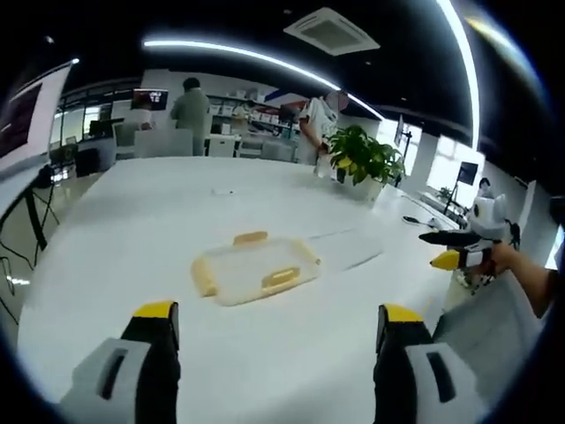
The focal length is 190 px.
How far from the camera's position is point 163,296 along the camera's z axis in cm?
18.9

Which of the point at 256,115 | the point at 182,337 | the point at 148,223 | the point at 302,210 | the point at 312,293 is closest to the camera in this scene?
the point at 182,337

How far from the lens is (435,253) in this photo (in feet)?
1.49

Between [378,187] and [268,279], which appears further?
[378,187]

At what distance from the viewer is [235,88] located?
459.4 centimetres

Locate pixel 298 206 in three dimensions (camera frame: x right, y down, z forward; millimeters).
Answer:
(59, -39, 555)

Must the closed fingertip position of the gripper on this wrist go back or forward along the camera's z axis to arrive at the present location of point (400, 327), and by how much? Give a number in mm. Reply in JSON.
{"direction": "back", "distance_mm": 54}

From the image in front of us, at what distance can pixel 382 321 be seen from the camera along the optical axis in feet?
0.28

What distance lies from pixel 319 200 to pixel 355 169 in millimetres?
230

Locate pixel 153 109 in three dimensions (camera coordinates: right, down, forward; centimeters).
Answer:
(-204.8, -179.5, 211.0)

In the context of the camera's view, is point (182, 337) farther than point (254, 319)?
No

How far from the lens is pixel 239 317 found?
0.643 ft

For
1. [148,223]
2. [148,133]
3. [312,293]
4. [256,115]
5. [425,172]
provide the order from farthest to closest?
[256,115] > [425,172] > [148,133] > [148,223] > [312,293]

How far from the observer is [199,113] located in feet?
6.37

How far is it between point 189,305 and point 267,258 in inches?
6.04

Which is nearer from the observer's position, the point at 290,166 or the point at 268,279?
the point at 268,279

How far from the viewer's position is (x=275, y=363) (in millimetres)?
151

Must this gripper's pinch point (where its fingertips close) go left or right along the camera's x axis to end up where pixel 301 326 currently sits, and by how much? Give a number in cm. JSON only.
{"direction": "right", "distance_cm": 3.0}

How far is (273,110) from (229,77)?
192.4 centimetres

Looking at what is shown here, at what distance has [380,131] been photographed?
511.0cm

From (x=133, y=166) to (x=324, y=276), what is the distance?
890mm

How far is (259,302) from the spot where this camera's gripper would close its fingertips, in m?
0.12

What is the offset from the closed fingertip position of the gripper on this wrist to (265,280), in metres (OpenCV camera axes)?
(-0.015, 0.026, 0.100)

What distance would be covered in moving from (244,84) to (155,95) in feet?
11.76

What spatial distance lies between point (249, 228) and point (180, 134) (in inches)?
46.24

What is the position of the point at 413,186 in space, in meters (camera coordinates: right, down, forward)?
(3.879, -0.941, 4.284)

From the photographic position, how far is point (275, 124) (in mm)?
5088
